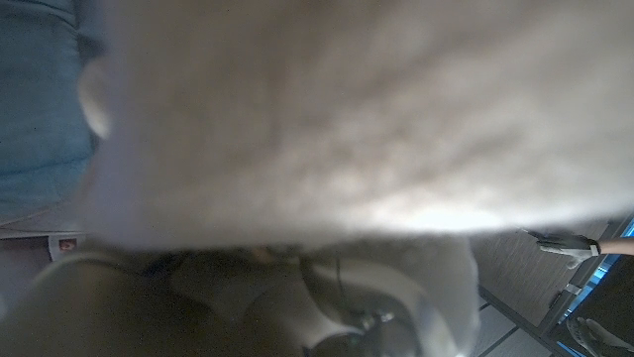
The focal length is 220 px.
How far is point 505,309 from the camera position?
6.512 feet

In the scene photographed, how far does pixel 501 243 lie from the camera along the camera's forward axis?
2.05 m

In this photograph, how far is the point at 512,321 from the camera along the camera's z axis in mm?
1892

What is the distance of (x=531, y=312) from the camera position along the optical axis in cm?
190.0

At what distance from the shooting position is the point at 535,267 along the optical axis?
1.87 metres

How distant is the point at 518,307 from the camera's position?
77.22 inches
